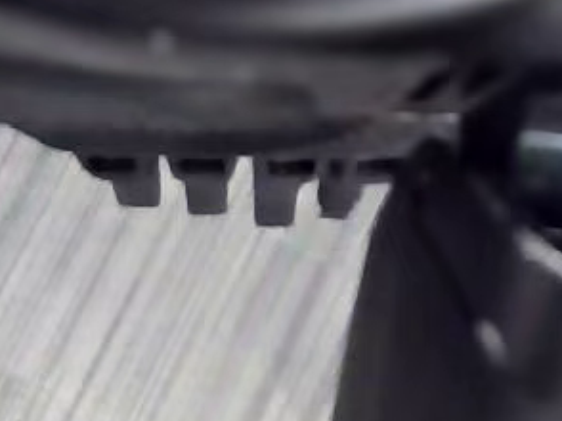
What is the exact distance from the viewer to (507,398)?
2.14 inches

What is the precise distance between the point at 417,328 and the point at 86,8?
1.84 inches

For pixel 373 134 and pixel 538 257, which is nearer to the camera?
pixel 538 257

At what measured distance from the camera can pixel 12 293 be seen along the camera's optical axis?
68.8 cm

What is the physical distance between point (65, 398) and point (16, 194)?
0.299 m

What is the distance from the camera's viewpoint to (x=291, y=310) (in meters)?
0.927

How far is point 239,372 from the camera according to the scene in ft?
2.968

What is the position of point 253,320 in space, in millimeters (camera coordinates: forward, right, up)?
(890, -44, -174)

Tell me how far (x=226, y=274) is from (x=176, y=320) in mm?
99

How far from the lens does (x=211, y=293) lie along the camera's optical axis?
83.8cm

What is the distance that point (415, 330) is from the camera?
63 mm

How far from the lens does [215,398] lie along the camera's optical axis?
89.2 centimetres

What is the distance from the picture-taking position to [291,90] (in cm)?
6.3

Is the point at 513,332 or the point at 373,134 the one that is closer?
the point at 513,332

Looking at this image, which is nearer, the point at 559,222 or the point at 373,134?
the point at 559,222

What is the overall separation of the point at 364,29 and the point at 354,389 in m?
0.043

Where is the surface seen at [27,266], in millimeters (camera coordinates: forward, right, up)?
(690, -318, -72)

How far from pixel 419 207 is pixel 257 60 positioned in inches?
0.94

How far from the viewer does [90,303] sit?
29.31 inches

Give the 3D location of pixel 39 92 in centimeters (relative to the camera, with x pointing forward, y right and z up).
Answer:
(6.5, -2.8, 1.4)
